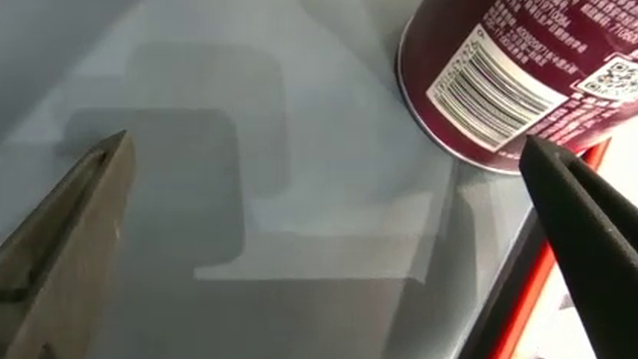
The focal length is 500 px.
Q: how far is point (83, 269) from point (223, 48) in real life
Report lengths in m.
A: 0.080 m
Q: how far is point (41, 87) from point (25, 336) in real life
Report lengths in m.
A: 0.088 m
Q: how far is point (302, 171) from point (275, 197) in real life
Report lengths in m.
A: 0.011 m
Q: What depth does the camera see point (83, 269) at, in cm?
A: 9.2 cm
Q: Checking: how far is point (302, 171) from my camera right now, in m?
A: 0.138 m
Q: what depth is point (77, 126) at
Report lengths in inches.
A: 5.3 in
